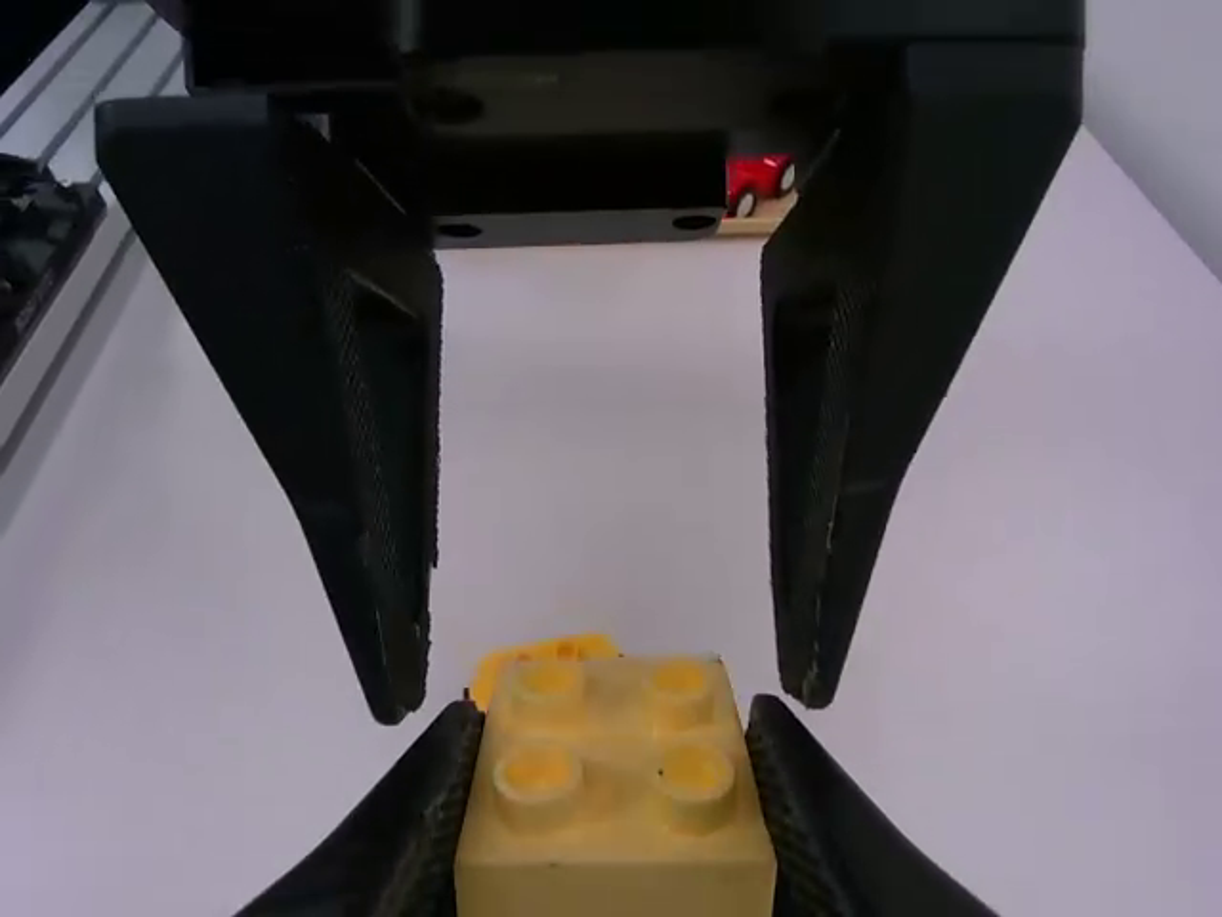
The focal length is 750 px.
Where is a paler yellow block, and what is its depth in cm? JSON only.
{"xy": [613, 807], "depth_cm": 7.7}
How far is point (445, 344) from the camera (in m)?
0.411
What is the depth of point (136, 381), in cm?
39.2
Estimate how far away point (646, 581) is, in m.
0.323
